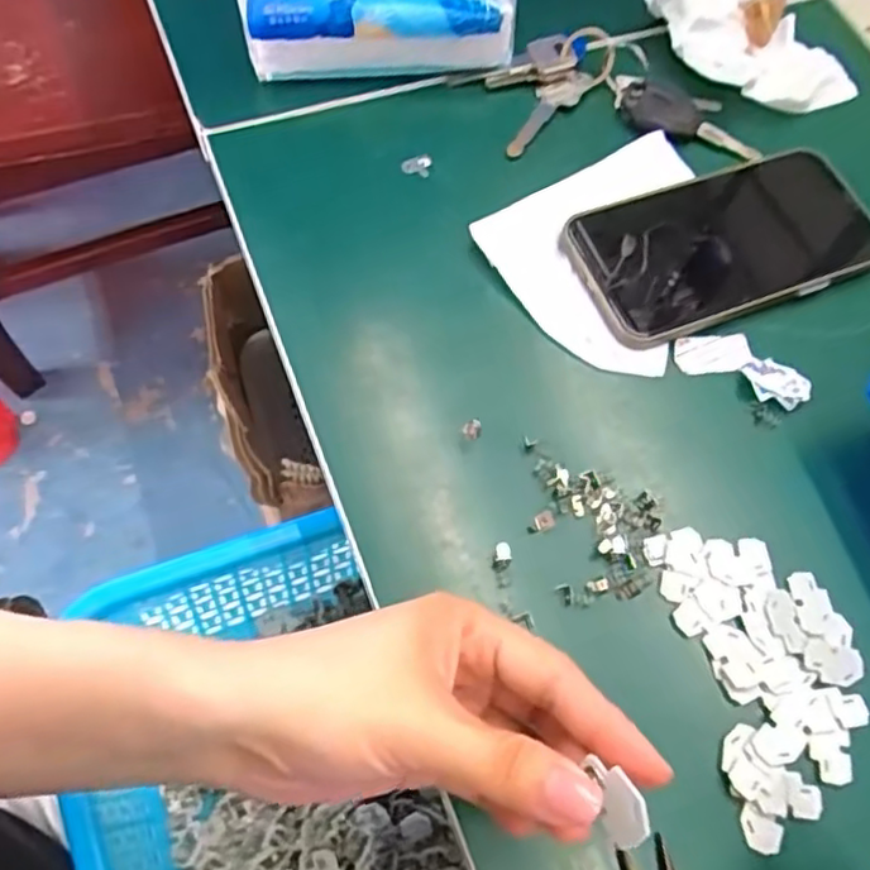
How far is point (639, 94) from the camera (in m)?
0.43
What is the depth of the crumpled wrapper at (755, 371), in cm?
37.8
